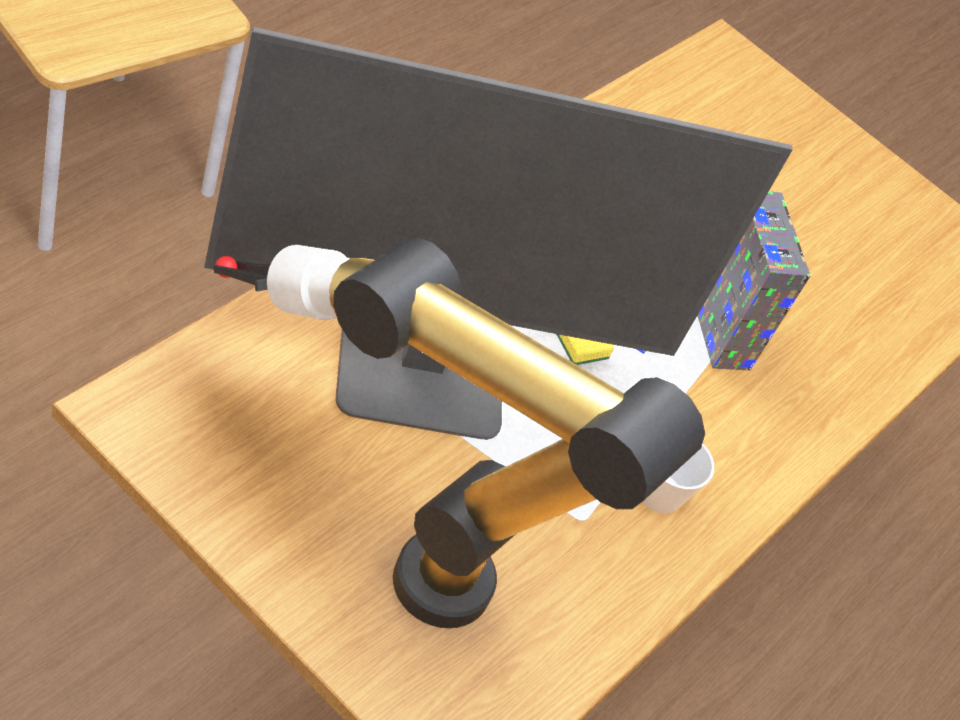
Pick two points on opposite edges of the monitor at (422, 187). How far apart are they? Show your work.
Actual span ≈ 60.5 cm
Endpoints: (228, 147), (733, 251)
Span in the image = √((733 − 228)² + (251 − 147)²) = 516 px
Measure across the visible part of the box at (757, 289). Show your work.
Actual span ≈ 22.9 cm
Endpoints: (713, 367), (793, 226)
Span in the image = √((793 − 713)² + (367 − 226)²) = 162 px
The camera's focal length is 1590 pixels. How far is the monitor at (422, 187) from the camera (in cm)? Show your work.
Distance = focal length × actual span ÷ span in the image = 1590 × 60.5 ÷ 516 = 186.4 cm
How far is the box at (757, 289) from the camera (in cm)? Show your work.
Distance = focal length × actual span ÷ span in the image = 1590 × 22.9 ÷ 162 = 224.8 cm
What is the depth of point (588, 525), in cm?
202.4
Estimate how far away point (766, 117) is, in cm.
264.9
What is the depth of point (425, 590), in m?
1.858
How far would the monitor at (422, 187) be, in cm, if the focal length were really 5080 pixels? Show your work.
Distance = focal length × actual span ÷ span in the image = 5080 × 60.5 ÷ 516 = 595.6 cm
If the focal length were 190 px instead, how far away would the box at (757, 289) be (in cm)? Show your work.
Distance = focal length × actual span ÷ span in the image = 190 × 22.9 ÷ 162 = 26.9 cm
